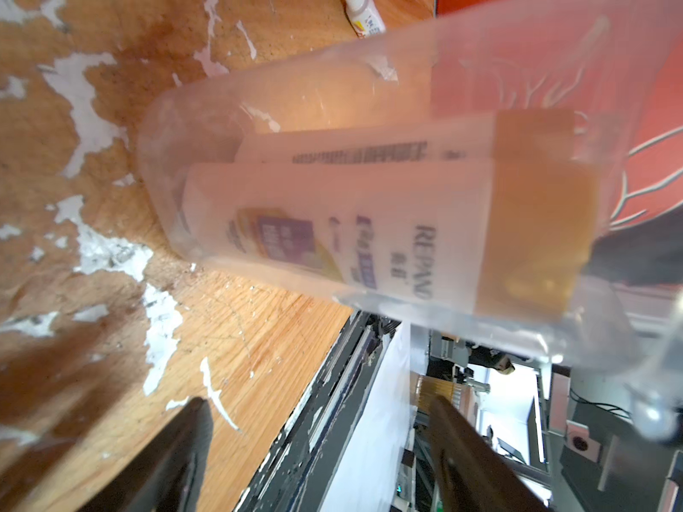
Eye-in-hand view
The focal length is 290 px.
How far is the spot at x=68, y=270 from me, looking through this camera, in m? 0.077
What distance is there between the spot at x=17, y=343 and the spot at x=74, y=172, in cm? 4.5
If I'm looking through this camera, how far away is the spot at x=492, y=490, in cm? 6.4
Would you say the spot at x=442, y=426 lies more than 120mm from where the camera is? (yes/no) No
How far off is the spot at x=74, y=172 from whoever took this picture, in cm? 7.5
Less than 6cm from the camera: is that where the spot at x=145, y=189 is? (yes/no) No
